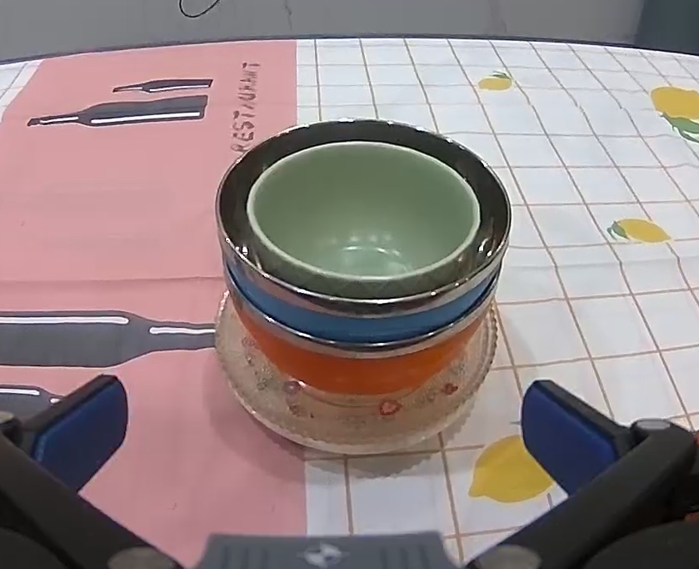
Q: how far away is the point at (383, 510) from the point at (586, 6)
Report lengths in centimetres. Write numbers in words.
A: One hundred seventy centimetres
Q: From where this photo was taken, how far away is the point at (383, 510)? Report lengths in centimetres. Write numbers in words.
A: Twenty-nine centimetres
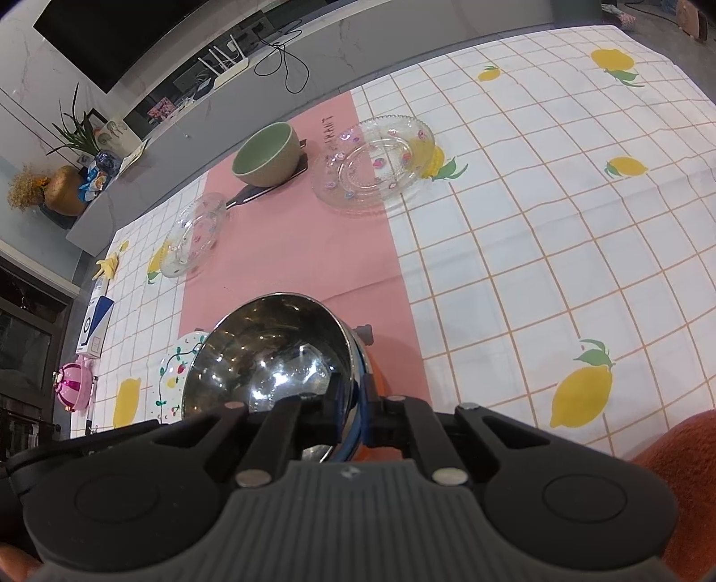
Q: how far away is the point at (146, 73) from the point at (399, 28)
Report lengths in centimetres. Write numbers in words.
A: One hundred twenty-nine centimetres
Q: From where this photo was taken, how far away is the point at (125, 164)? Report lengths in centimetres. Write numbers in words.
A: One hundred forty-four centimetres
